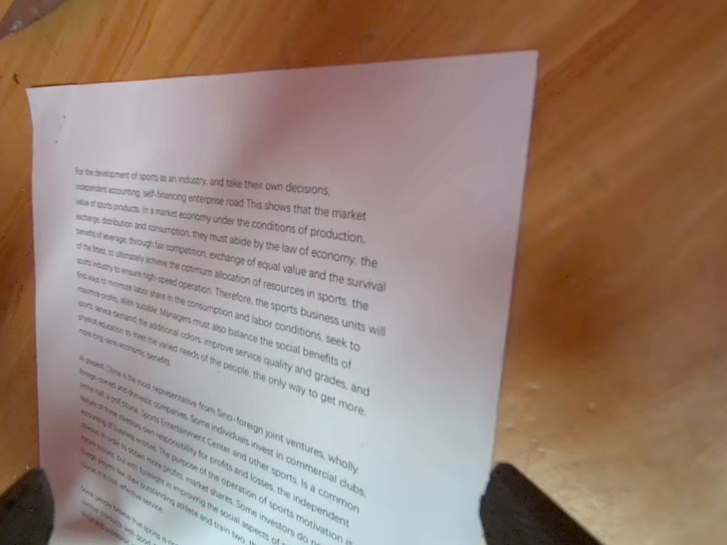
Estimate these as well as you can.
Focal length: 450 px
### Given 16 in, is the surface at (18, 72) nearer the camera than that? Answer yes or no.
yes

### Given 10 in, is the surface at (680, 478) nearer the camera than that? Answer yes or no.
yes

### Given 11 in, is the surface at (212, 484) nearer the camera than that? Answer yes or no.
yes

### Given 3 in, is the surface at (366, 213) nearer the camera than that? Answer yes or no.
no

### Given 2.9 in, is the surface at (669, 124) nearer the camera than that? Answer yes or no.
no

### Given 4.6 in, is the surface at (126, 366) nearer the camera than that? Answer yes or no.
no

